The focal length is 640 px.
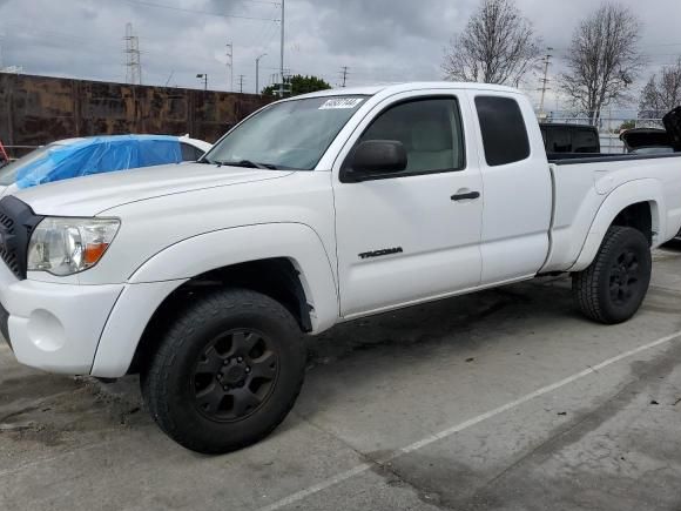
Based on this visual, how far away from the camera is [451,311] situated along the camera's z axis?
5.91m

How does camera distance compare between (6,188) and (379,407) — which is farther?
(6,188)

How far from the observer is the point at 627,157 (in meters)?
5.36

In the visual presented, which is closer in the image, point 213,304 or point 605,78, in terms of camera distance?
point 213,304

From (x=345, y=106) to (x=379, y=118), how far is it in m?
0.23

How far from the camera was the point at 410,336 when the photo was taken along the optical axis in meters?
5.23

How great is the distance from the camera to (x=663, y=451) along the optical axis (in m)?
3.31

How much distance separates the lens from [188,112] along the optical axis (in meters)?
19.6

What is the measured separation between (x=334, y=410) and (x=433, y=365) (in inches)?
40.5

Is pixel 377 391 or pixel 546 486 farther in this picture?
pixel 377 391

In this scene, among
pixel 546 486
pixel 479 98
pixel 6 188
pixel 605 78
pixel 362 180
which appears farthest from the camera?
pixel 605 78

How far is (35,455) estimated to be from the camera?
3328 millimetres

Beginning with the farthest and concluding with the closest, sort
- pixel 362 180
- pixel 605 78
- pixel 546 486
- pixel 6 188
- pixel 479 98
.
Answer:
pixel 605 78
pixel 6 188
pixel 479 98
pixel 362 180
pixel 546 486

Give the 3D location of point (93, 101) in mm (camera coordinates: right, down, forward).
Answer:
(-6865, -4271, 17756)

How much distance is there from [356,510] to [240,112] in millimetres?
19293

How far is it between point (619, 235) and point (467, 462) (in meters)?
2.90

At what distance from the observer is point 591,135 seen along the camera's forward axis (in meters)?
9.68

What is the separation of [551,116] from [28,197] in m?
28.6

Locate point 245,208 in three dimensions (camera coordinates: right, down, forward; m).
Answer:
(-0.47, -0.24, 3.20)

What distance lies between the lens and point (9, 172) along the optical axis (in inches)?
281

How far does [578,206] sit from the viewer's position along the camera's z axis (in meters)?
4.91

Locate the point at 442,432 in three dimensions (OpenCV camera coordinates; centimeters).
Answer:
(56, 98, 354)

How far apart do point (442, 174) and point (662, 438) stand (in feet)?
6.37
